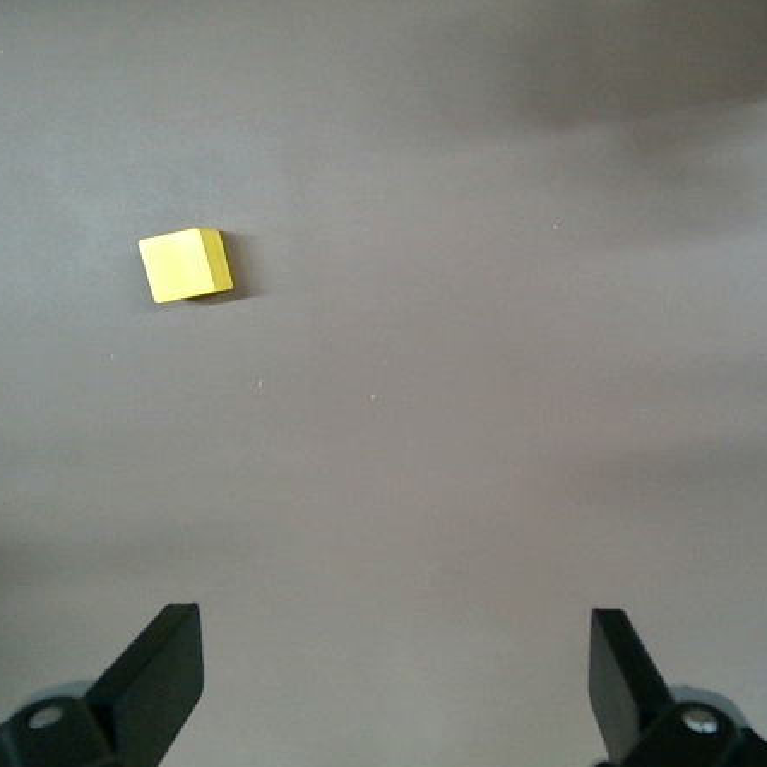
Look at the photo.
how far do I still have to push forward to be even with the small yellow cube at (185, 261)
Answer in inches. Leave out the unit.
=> 14.2
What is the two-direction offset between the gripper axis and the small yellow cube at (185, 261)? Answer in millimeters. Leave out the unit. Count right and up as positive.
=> [-186, 114]
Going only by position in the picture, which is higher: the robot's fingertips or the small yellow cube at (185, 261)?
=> the small yellow cube at (185, 261)
